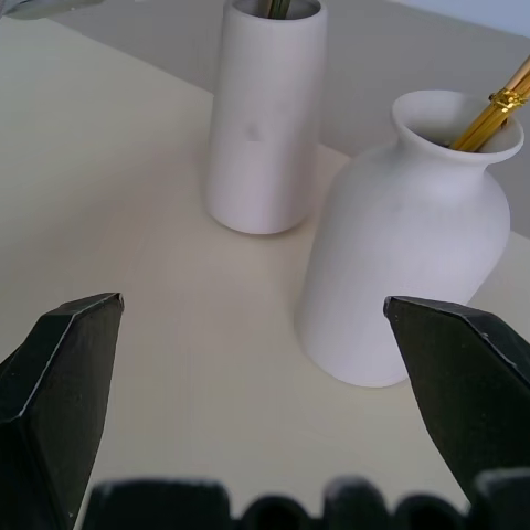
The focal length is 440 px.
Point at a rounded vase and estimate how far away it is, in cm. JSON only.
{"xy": [399, 244], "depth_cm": 17.5}
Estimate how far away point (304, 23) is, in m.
0.221
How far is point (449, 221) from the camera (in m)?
0.166
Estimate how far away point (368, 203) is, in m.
0.177
